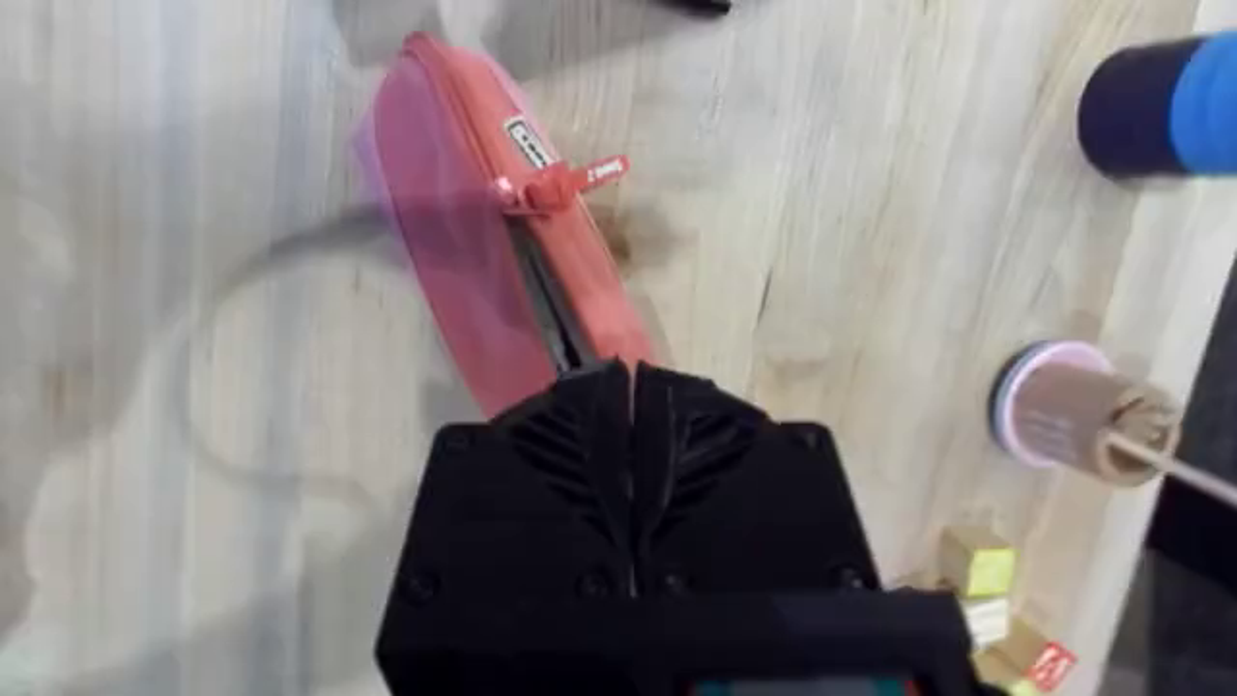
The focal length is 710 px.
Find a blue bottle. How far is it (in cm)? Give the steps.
Location: (1156, 109)
Opposite edges: (1156, 45), (1159, 172)
Span in the image = sqrt((1159 - 1156)**2 + (172 - 45)**2) = 127 px
Physical span ~ 6.7 cm
Distance = focal length * physical span / span in the image = 710 * 6.7 / 127 = 37.5 cm
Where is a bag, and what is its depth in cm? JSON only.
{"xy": [478, 190], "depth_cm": 26.3}
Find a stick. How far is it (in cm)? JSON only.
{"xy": [1174, 466], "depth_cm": 37.7}
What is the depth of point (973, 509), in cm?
45.4
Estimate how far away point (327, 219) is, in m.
0.33
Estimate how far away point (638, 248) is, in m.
0.37
